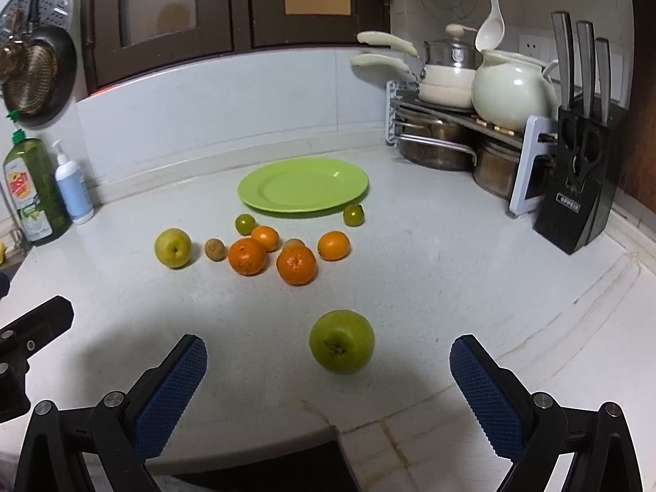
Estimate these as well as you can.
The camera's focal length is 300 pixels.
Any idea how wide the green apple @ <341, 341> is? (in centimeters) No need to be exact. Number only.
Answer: 5
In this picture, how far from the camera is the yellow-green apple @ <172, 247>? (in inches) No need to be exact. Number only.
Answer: 13
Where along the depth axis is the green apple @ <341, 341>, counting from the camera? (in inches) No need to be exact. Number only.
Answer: 8
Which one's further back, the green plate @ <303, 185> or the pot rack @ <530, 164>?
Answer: green plate
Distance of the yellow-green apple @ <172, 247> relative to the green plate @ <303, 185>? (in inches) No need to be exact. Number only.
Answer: 10
